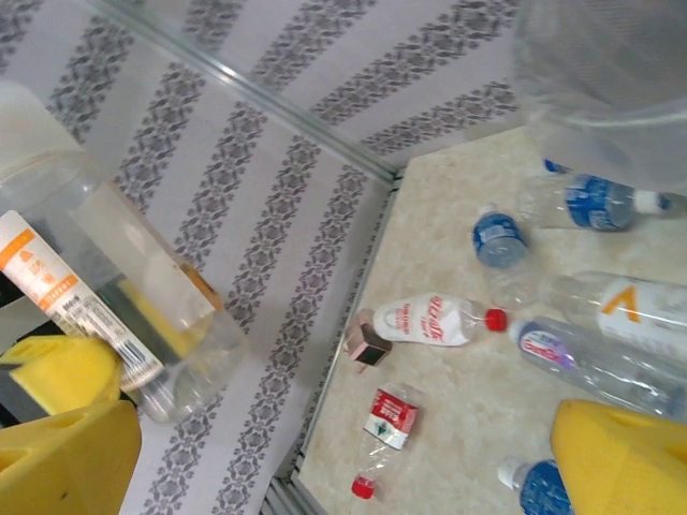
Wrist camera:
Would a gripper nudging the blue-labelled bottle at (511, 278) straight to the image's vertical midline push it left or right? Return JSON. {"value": "left"}
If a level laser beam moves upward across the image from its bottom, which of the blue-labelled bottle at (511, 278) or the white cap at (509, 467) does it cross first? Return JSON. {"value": "the white cap"}
